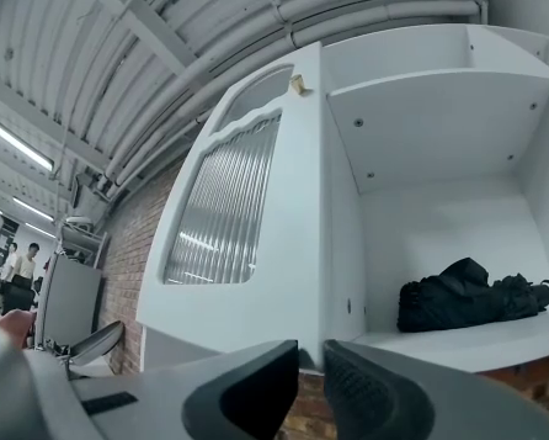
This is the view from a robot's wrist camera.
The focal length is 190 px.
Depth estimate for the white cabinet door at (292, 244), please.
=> around 13.3 cm
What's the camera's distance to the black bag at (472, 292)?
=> around 14.6 cm
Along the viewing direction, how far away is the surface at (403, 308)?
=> around 21.4 cm
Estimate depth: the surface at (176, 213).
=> around 29.0 cm
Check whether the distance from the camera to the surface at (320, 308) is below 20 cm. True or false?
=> true
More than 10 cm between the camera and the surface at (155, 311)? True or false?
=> true
